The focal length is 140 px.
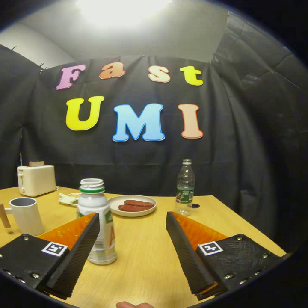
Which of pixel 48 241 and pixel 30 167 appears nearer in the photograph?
pixel 48 241

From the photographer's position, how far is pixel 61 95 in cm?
82.9

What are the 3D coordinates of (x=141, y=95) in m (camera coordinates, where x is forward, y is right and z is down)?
(0.855, -0.072, -0.448)

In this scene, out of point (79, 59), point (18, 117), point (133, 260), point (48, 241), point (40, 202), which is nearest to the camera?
point (48, 241)

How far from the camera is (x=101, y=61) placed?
863 mm

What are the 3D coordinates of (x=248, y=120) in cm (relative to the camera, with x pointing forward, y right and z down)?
(80.3, 68.1, -27.7)

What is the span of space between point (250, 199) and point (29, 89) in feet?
6.500

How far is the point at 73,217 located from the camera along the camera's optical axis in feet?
1.166

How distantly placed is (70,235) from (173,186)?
2.576 feet

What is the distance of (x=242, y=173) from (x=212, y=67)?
0.996 m

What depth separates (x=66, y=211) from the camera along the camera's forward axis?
0.392m

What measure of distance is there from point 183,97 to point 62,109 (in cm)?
86.3

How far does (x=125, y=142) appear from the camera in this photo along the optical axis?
2.724 feet

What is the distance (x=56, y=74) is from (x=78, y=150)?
2.914 feet

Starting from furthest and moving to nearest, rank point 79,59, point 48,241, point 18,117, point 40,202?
point 79,59 → point 18,117 → point 40,202 → point 48,241

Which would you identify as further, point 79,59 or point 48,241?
point 79,59

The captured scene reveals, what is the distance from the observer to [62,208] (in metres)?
0.415

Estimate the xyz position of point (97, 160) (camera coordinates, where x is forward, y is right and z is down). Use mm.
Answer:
(815, -345, 49)

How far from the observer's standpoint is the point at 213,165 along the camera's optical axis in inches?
33.24

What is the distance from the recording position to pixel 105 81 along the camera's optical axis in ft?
2.795

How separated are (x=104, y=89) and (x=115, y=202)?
0.844m

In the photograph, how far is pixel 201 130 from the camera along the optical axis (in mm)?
860

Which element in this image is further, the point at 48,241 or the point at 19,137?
the point at 19,137
